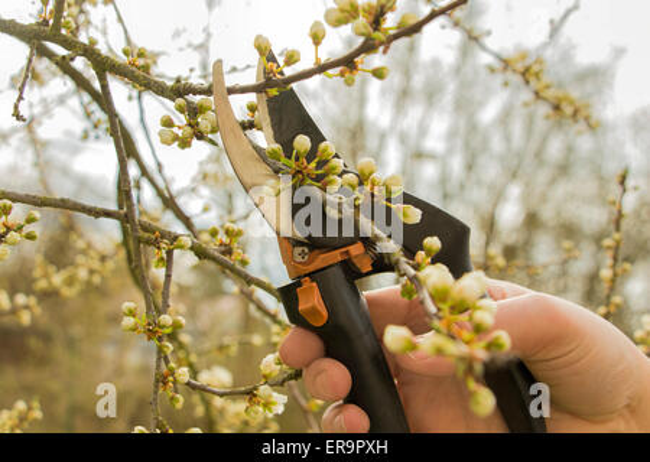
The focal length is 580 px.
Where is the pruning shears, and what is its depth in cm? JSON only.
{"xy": [348, 263], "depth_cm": 24.1}
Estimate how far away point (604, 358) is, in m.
0.234
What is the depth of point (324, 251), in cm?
23.3
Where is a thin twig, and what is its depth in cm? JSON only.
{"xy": [23, 83], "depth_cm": 23.0}
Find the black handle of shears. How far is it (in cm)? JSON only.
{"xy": [353, 345], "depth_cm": 23.1}
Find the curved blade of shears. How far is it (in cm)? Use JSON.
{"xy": [250, 162], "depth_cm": 22.7}
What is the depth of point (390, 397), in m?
0.229
